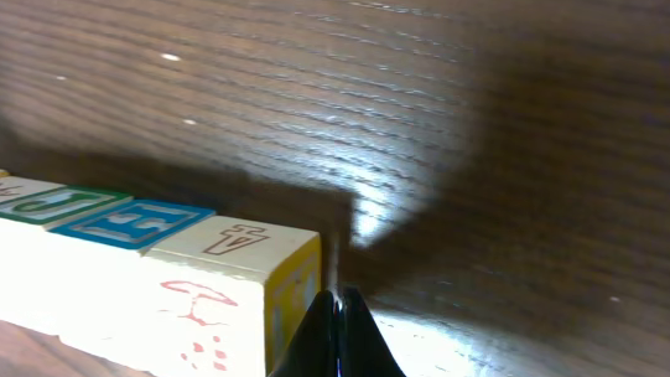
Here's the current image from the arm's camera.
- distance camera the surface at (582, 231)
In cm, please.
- Approx. 8.0 cm
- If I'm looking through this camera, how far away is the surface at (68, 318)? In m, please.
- Approx. 0.099 m
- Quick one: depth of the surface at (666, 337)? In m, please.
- Approx. 0.079 m
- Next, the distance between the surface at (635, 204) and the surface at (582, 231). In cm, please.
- Approx. 1.0 cm
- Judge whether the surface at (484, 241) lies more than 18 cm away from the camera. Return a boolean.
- False
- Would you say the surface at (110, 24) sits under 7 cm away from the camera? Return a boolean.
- False
